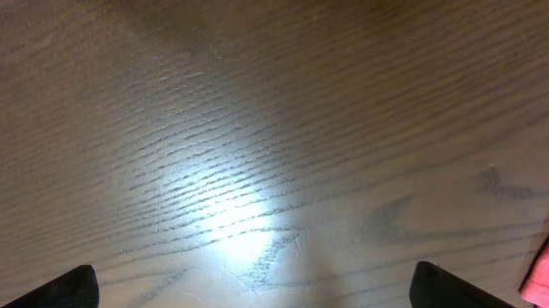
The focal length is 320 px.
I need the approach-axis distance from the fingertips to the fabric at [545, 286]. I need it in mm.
112 mm from the fingertips.
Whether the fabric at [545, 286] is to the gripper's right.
Yes
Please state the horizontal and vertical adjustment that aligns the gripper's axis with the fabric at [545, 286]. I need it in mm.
It's 222 mm to the right and 107 mm down in the gripper's frame.
